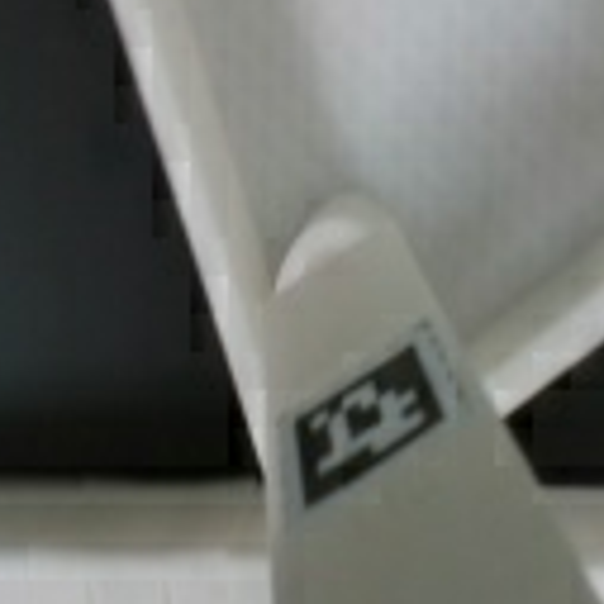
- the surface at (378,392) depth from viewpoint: 4.6 inches
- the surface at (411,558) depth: 3.4 inches
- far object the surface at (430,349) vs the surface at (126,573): the surface at (126,573)
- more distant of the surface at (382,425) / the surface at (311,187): the surface at (311,187)
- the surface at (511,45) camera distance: 7.4 inches
